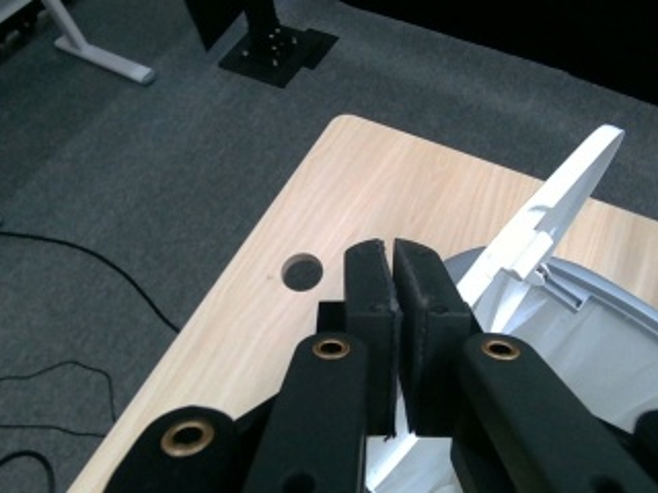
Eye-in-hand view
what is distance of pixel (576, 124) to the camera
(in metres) 1.476 m
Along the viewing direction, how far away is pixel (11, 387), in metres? 1.218 m
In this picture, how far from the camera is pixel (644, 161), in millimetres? 1379 mm
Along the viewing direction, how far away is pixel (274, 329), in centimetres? 50.5 cm
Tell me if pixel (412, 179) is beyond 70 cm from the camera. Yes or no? no
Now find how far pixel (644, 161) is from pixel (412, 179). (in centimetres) 121.4 cm
